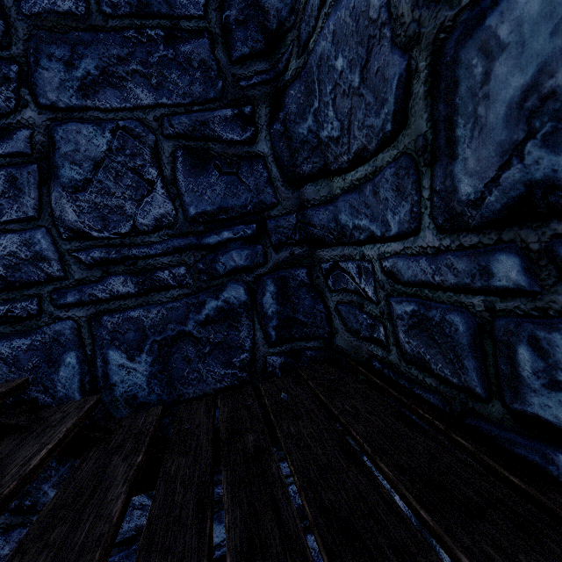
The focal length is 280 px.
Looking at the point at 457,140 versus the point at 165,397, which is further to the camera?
the point at 165,397

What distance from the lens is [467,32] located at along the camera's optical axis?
802mm

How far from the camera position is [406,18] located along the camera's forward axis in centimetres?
99

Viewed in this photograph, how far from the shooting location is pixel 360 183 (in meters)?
1.50

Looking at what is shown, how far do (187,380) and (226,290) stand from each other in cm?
73

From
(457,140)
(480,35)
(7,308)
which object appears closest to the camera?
(480,35)

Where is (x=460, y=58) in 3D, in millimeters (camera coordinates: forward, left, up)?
(838, -535, 664)

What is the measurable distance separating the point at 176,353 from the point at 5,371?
3.47 ft

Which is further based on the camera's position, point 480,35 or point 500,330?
point 500,330

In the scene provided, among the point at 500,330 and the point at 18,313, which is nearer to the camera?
the point at 500,330

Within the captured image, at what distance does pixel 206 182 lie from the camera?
6.82ft

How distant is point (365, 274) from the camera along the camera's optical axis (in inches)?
65.7

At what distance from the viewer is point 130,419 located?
1.75 m

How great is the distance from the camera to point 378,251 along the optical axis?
1.49 metres

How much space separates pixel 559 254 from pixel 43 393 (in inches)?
107

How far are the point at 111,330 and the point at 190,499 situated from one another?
4.34 ft

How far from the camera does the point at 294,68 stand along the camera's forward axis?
1.88 metres

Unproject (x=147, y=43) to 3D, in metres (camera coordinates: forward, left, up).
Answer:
(1.97, 0.93, 1.66)

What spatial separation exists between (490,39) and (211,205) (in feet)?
5.65

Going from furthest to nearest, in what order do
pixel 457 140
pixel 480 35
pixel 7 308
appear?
1. pixel 7 308
2. pixel 457 140
3. pixel 480 35

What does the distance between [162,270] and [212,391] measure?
38.6 inches

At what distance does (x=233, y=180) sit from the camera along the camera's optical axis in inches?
83.5

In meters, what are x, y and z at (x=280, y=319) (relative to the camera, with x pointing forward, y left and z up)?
(2.23, 0.00, -0.30)
